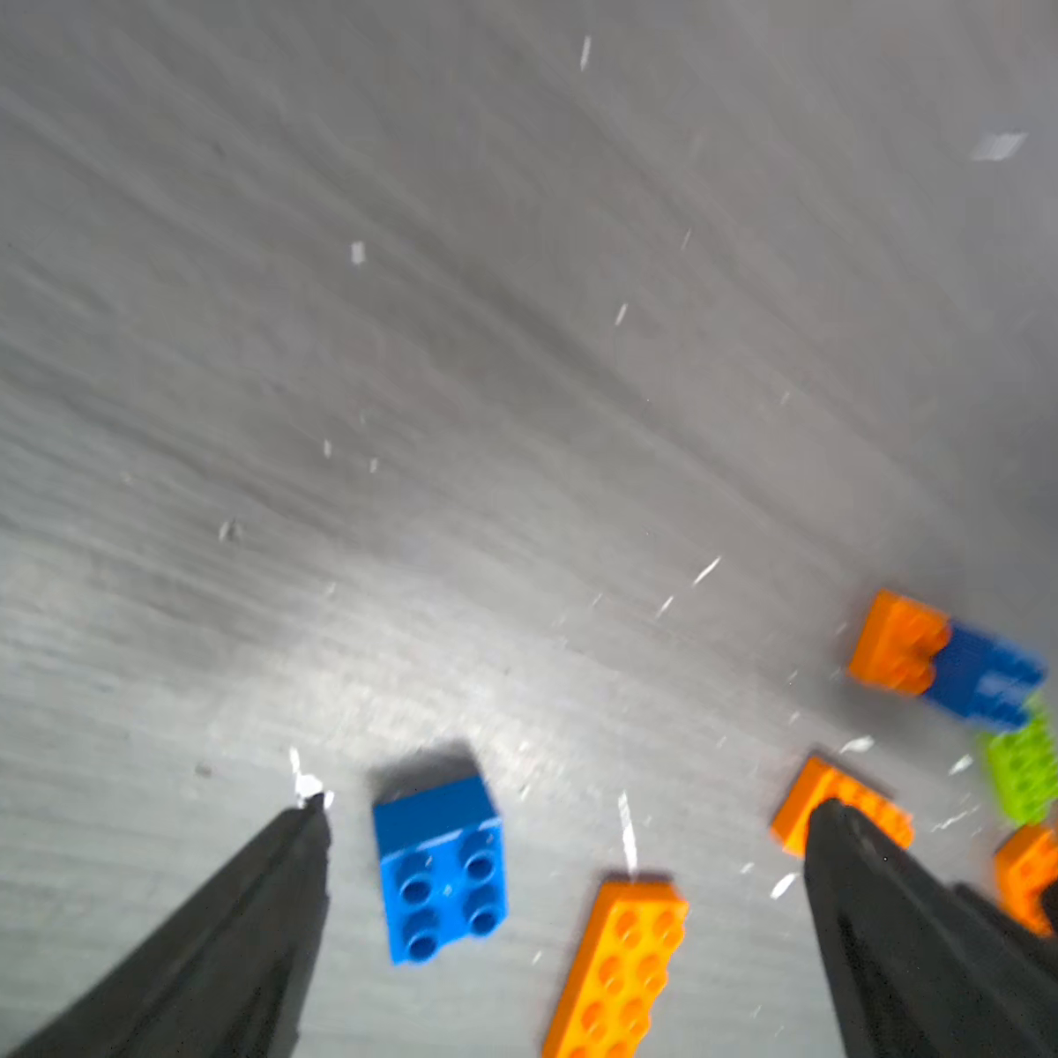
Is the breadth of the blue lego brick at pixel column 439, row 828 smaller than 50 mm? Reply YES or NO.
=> YES
